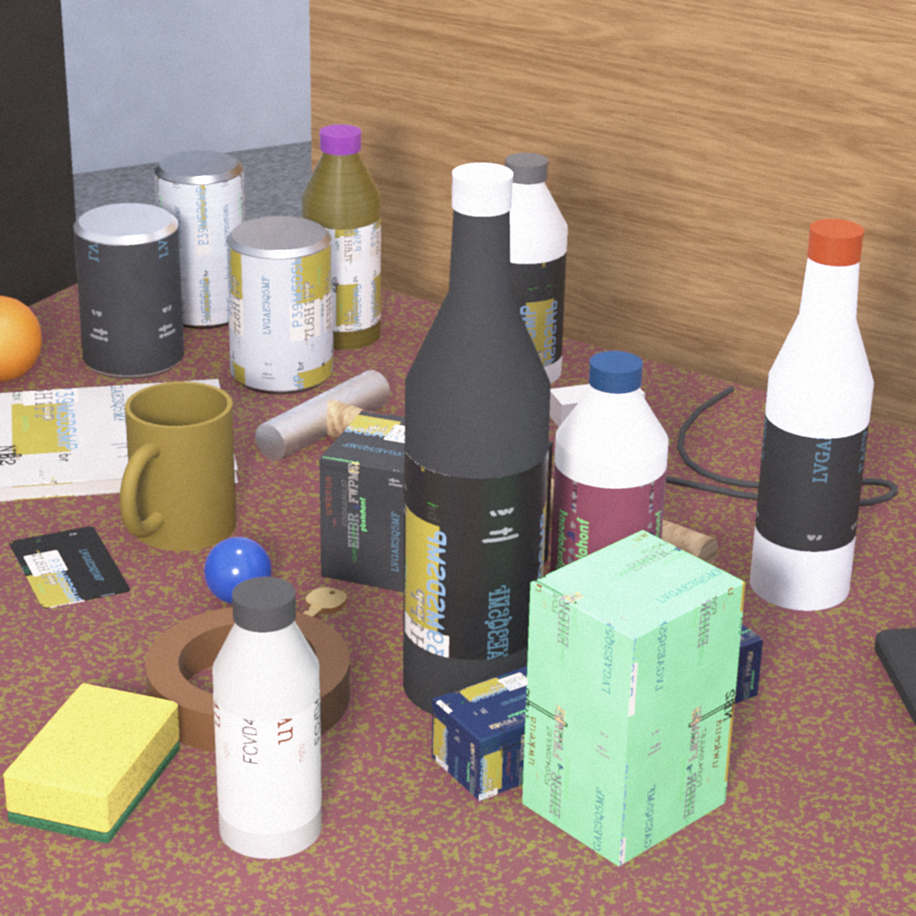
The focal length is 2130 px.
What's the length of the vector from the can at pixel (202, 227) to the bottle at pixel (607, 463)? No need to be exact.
~50 centimeters
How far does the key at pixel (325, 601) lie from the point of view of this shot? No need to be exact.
~126 centimeters
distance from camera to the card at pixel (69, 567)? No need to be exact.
~130 centimeters
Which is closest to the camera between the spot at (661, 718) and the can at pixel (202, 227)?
the spot at (661, 718)
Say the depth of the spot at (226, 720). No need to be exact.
~102 centimeters
